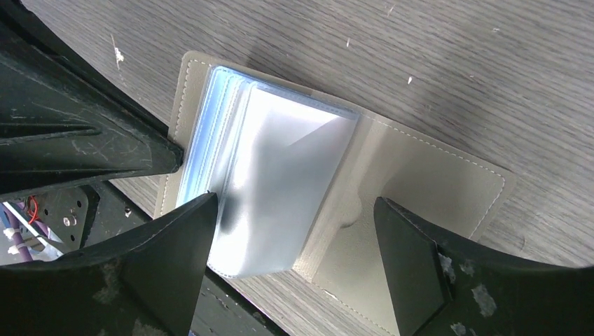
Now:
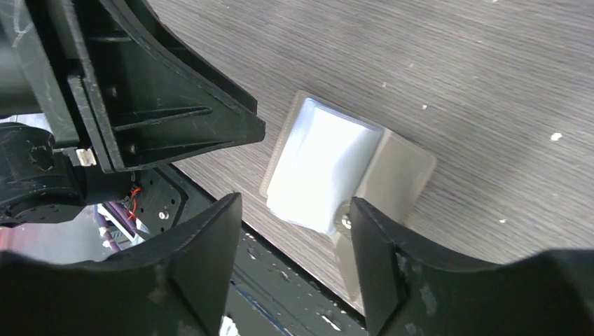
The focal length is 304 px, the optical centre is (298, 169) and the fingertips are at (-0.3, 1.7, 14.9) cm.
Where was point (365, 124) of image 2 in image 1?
[329, 109]
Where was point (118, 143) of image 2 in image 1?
out of view
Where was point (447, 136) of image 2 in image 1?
[444, 129]
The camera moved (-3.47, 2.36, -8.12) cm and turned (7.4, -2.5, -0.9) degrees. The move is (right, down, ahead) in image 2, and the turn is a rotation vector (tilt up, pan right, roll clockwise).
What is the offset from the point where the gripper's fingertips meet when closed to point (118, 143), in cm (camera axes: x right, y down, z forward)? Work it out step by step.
Match in image 1: out of view, so can't triangulate
Depth by eye ≈ 14.5 cm
Right of the camera = (x − centre x) × depth ÷ focal length = (118 − 298) × 14.5 ÷ 304 = -8.6 cm
Down from the camera = (y − centre y) × depth ÷ focal length = (143 − 169) × 14.5 ÷ 304 = -1.2 cm
From the fingertips = (right, down, depth) − fingertips = (-8.6, -1.2, 14.5) − (-0.3, 1.7, 14.9) = (-8.3, -2.9, -0.4) cm
Would closing now pinch that exact spot? no
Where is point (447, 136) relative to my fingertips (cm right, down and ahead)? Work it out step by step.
Match in image 1: (444, 129)
Lens distortion: small
With the camera's turn undone = (444, 129) rotated by (-7.4, 2.5, 0.9) degrees = (460, 170)
Disparity in y = 170 − 136 = 34 px
Pixels from centre = 170 − 169 = 1 px
Depth = (focal length × move down − pixels from centre × move ahead) ÷ disparity = (304 × 2.36 − 1 × (-8.12)) ÷ 34 = (717.44 − (-8.12)) ÷ 34 = 725.56 ÷ 34 = 21.3 cm
Right of the camera = (x − centre x) × depth ÷ focal length = (447 − 298) × 21.3 ÷ 304 = 10.4 cm
Down from the camera = (y − centre y) × depth ÷ focal length = (136 − 169) × 21.3 ÷ 304 = -2.3 cm
From the fingertips = (right, down, depth) − fingertips = (10.4, -2.3, 21.3) − (-0.3, 1.7, 14.9) = (10.7, -4.0, 6.4) cm
Would closing now pinch that exact spot? no
